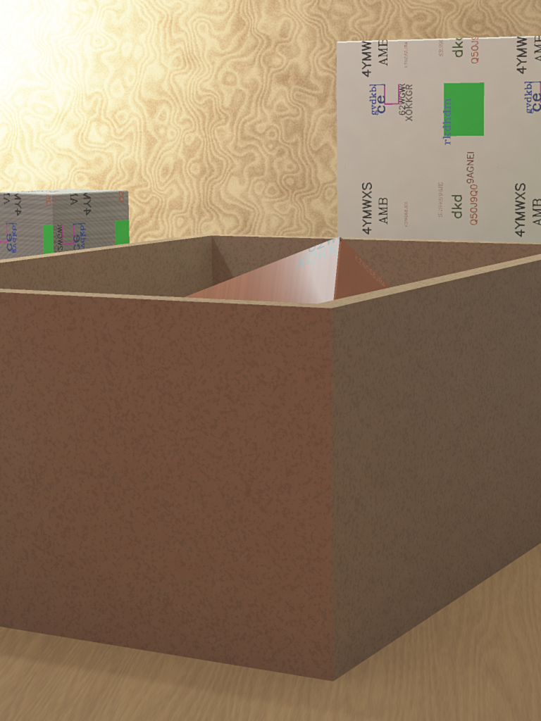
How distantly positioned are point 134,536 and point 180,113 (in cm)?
90.9

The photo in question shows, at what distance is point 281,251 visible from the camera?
118.9 centimetres

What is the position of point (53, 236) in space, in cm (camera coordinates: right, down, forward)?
(-15.0, -8.6, 117.2)

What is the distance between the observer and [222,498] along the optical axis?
78.2 cm

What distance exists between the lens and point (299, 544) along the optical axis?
76.6cm

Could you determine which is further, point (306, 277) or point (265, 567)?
point (306, 277)

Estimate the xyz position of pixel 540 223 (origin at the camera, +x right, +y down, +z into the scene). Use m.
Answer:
(0.192, -0.097, 1.201)

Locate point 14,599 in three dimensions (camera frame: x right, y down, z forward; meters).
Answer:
(-0.128, 0.120, 0.848)

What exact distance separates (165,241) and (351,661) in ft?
1.484

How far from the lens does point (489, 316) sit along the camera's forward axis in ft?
3.000

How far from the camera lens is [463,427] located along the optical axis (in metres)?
0.889

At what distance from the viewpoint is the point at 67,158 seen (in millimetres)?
1674

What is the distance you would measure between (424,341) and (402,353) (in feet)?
0.088

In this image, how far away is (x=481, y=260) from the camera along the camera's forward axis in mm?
1119

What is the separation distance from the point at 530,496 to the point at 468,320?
15.1 centimetres

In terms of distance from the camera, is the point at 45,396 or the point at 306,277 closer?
the point at 45,396

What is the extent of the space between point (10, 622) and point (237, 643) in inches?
5.18

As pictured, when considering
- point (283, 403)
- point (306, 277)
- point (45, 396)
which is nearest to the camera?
point (283, 403)

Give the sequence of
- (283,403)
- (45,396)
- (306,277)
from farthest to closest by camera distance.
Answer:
(306,277), (45,396), (283,403)

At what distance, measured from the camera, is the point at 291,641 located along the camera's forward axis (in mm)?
775

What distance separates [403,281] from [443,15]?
0.552m

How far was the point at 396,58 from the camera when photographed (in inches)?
48.17
